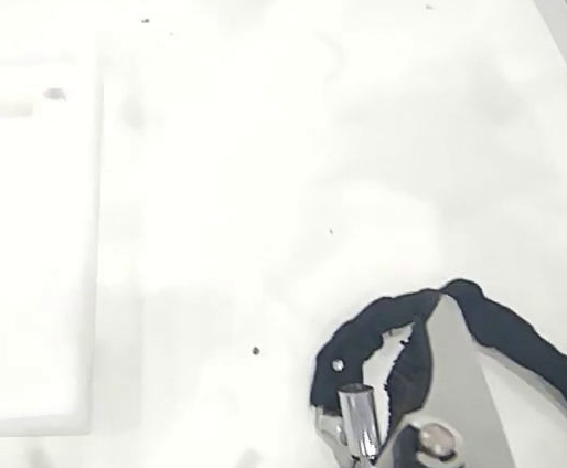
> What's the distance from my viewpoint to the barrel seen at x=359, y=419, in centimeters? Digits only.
29.4
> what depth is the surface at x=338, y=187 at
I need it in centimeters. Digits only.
41.8
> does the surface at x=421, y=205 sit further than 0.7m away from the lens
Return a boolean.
false
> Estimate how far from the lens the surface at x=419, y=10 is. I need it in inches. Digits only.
21.0
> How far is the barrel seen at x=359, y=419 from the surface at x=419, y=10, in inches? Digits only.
15.5
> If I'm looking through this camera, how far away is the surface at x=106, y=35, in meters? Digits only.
0.467
